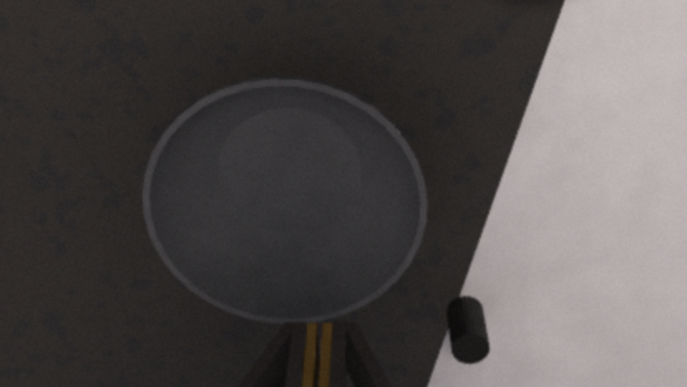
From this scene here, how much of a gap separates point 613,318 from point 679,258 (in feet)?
0.150

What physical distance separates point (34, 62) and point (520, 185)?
0.743 feet

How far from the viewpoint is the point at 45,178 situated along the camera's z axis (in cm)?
47.0

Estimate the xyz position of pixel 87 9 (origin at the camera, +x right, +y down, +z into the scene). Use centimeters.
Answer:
(-10.9, -7.8, 42.8)

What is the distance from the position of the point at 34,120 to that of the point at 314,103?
0.420 ft

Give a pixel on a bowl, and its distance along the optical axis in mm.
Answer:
(284, 200), 469 mm

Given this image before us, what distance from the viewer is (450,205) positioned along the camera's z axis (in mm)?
474

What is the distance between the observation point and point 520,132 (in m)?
0.455

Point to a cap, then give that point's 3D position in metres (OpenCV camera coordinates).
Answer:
(467, 329), at (0.059, 0.065, 0.477)

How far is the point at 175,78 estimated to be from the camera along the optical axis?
1.456ft

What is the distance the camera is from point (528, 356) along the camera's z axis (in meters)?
0.520

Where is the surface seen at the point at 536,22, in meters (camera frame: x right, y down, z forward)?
(0.083, -0.073, 0.428)

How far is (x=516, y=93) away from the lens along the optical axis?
17.53 inches

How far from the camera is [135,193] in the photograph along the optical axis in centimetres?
47.3

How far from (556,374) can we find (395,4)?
0.221 meters

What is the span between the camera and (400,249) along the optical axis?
45.2 cm
